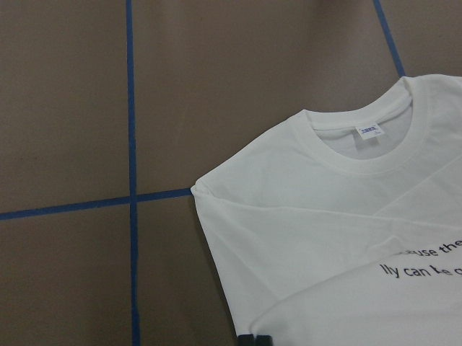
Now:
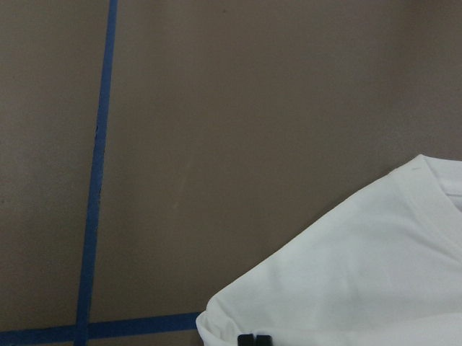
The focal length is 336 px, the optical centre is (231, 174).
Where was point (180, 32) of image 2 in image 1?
[173, 33]
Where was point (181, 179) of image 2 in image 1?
[179, 123]
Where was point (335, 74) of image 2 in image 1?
[265, 63]
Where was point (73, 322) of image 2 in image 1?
[129, 195]
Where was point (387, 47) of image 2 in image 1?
[295, 47]
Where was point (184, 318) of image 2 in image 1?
[184, 190]
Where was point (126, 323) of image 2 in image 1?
[156, 193]
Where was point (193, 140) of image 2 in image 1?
[185, 102]
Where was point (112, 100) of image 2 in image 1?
[135, 77]
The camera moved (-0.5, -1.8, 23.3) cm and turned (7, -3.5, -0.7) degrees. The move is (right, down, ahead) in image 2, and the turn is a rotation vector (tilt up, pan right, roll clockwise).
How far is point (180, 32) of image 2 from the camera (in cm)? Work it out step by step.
Same point in image 1: (173, 33)
Lens distortion: small
Without the rotation = (173, 33) rotated by (-7, 3.5, 0.7) degrees = (197, 80)
Shift in y = 80 − 32 = 48 px
Pixels from centre = 80 − 174 = -94 px
Depth = (focal length × move down − pixels from centre × move ahead) ÷ shift = (336 × (-1.8) − (-94) × 23.3) ÷ 48 = (-604.8 − (-2190.2)) ÷ 48 = 1585.4 ÷ 48 = 33.0 cm
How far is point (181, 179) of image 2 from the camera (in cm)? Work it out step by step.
Same point in image 1: (179, 123)
Lens distortion: small
Without the rotation = (179, 123) rotated by (-7, 3.5, 0.7) degrees = (201, 164)
Shift in x = 201 − 181 = 20 px
Pixels from centre = 201 − 231 = -30 px
Depth = (focal length × move right − pixels from centre × move ahead) ÷ shift = (336 × (-0.5) − (-30) × 23.3) ÷ 20 = (-168 − (-699)) ÷ 20 = 531 ÷ 20 = 26.6 cm
